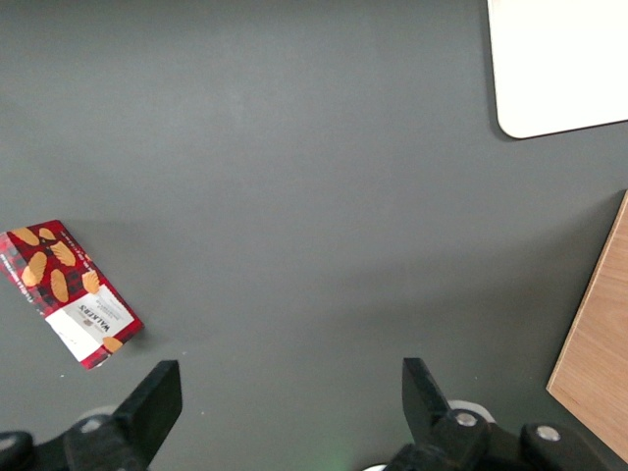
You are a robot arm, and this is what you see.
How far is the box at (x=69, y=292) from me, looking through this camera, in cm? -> around 54.1 centimetres
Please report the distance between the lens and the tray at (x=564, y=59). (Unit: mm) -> around 548 millimetres
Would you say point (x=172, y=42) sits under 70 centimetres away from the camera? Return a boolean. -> true
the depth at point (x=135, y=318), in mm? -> around 616 millimetres
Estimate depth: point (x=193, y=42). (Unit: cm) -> around 54.1 centimetres
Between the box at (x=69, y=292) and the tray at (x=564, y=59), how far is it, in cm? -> around 78.9 centimetres
